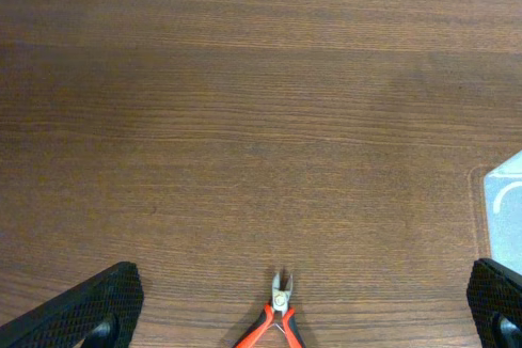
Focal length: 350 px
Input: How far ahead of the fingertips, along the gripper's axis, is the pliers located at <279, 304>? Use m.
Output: Still 0.126 m.
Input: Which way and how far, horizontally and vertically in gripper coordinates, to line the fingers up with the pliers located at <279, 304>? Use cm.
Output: The in-plane displacement from the gripper axis to the pliers located at <279, 304> amounts to 2.2 cm to the left and 15.6 cm down.
